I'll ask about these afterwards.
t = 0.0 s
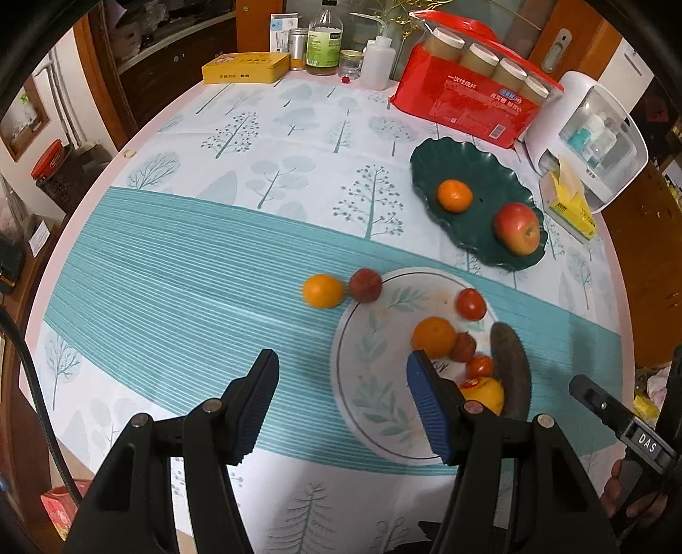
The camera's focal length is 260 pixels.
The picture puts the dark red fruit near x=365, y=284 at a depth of 23.7 cm.
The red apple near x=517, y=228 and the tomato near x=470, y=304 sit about 12.0 cm from each other.
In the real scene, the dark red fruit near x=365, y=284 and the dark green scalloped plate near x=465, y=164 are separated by 30.1 cm, point to point.
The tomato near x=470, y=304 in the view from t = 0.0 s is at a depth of 24.6 cm.
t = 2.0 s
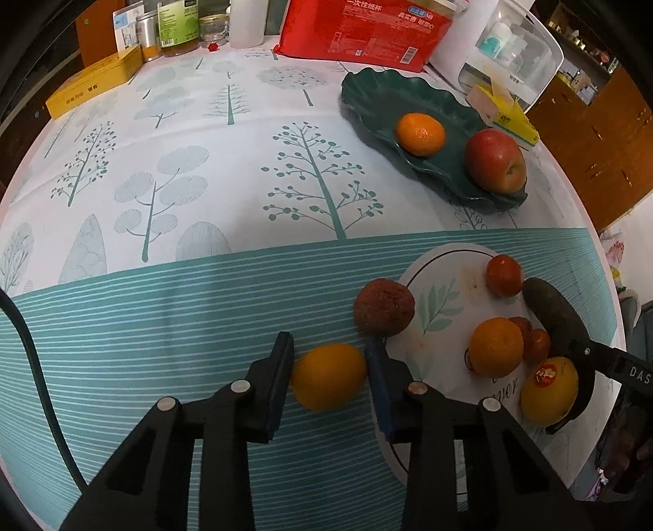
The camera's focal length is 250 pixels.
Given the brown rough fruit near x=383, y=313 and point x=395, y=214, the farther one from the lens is point x=395, y=214.
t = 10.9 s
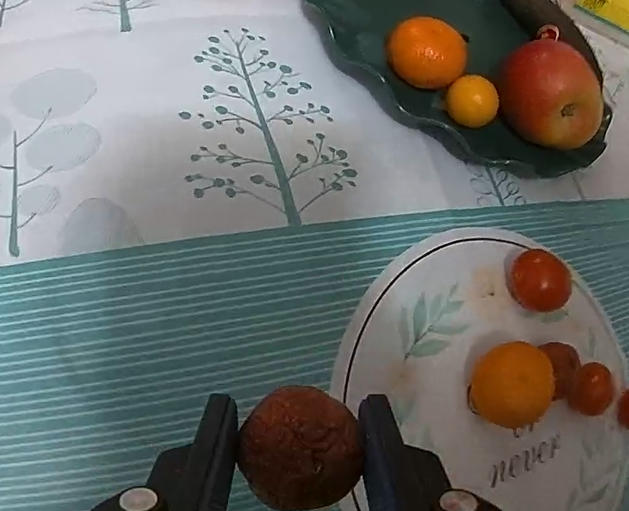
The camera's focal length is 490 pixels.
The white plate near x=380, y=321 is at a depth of 22.3 cm.
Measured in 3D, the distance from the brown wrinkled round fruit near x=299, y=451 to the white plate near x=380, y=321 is 12.4 cm.
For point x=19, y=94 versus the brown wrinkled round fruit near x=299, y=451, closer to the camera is the brown wrinkled round fruit near x=299, y=451.
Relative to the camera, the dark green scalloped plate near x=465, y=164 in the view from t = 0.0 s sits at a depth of 36.3 cm.
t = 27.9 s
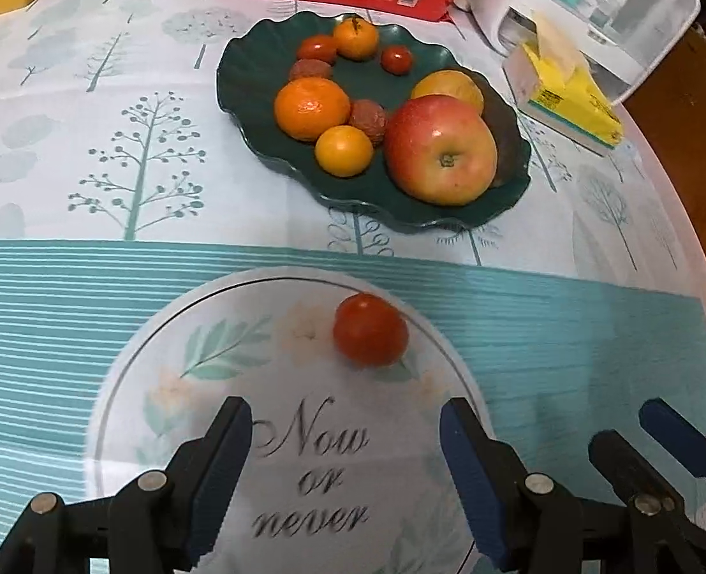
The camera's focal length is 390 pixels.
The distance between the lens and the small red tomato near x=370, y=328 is 17.5 cm.
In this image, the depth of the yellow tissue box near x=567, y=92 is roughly 33.1 cm.
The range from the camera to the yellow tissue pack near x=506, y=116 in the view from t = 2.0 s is 27.3 cm.
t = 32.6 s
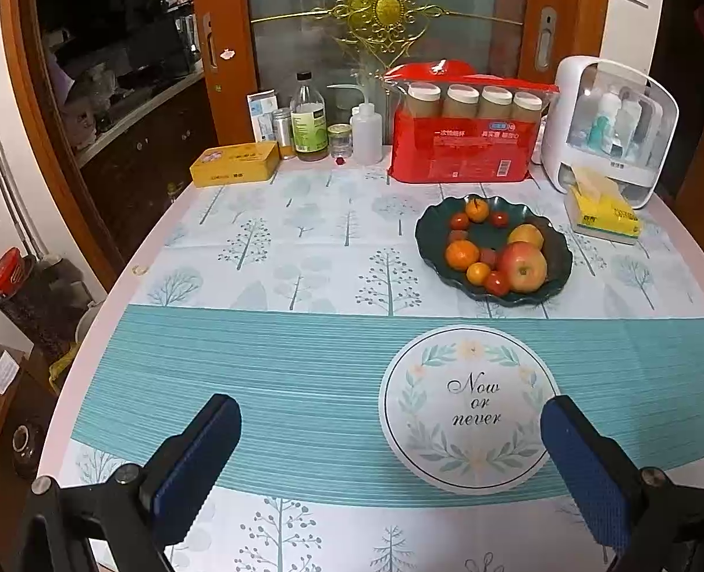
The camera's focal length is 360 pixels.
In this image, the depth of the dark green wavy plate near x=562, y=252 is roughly 45.7 cm.
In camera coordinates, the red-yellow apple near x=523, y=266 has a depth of 42.0 cm.
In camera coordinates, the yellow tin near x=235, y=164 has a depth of 69.1 cm.
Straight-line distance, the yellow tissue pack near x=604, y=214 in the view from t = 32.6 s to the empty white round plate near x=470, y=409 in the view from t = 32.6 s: 43.4 cm.
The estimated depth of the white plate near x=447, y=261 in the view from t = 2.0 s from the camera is 17.2 cm.
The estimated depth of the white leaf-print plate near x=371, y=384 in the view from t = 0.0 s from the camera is 22.8 cm.
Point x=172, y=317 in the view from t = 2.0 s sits 12.1 cm from the camera.
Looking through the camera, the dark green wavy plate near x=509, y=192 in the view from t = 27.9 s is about 25.3 cm away.
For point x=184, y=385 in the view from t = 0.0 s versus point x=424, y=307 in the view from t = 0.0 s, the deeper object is point x=424, y=307 in the view from t = 0.0 s.
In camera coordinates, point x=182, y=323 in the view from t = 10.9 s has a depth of 19.6 cm.
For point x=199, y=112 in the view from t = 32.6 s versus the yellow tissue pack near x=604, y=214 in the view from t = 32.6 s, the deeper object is point x=199, y=112 in the view from t = 32.6 s.
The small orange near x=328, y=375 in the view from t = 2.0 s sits 9.8 cm from the camera.
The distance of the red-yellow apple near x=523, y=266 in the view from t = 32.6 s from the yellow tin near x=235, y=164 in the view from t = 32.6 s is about 58.4 cm.
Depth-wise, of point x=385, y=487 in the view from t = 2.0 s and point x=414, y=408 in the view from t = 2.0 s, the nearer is point x=414, y=408 in the view from t = 2.0 s.
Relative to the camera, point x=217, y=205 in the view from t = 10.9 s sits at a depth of 21.9 cm.
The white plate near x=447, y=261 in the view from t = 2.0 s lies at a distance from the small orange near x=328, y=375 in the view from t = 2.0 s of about 12.8 cm.
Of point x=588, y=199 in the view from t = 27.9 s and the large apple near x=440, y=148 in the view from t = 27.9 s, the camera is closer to the large apple near x=440, y=148 in the view from t = 27.9 s.
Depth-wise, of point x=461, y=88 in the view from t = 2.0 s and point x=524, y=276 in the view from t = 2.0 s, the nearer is point x=524, y=276 in the view from t = 2.0 s.
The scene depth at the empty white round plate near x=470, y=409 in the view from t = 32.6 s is 35.0 cm.
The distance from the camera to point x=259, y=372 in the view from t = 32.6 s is 40.0 cm.
